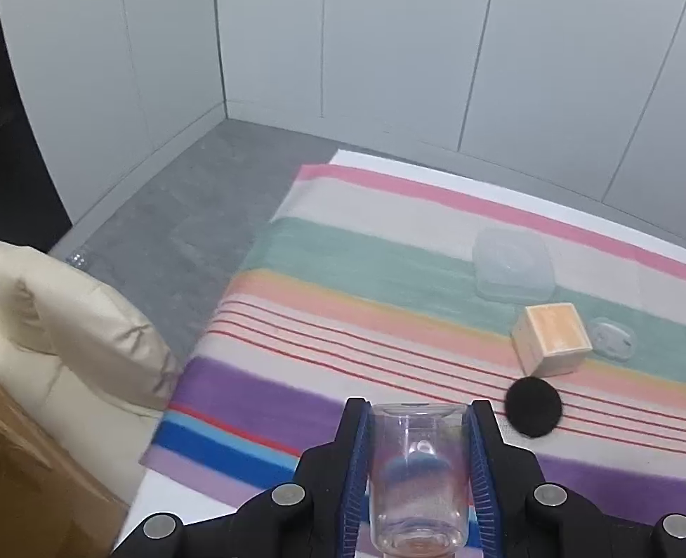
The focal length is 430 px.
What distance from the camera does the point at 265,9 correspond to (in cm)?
117.3

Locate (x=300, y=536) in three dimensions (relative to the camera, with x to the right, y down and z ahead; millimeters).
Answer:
(-10, 47, 69)

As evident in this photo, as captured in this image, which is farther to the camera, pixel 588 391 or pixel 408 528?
pixel 588 391

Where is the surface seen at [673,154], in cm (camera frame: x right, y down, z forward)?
(88.4, -36.6, 89.1)

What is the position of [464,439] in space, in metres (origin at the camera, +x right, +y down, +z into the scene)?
(0.033, 0.044, 0.109)

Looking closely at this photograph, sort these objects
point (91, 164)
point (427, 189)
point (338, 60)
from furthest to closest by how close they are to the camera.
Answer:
point (338, 60) > point (91, 164) > point (427, 189)

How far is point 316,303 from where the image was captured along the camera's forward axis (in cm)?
40.8

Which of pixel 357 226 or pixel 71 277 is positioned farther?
pixel 357 226

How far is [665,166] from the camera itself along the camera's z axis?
3.047ft

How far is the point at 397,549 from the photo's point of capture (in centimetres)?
10.1

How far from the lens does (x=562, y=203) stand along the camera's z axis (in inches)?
46.89

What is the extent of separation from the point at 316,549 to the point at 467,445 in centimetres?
5.8

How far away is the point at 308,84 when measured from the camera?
1.32m

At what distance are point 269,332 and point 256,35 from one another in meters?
1.25

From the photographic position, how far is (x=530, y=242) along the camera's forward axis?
1.394 ft

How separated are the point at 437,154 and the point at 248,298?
1049 mm

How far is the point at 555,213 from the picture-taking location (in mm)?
498

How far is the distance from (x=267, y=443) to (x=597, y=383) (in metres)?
0.30

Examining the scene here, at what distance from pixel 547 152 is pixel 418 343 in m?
0.99

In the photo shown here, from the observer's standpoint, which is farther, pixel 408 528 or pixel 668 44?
pixel 668 44

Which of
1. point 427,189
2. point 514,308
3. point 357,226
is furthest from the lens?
point 427,189

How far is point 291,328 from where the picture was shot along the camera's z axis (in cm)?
39.0

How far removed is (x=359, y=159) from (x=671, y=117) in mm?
904
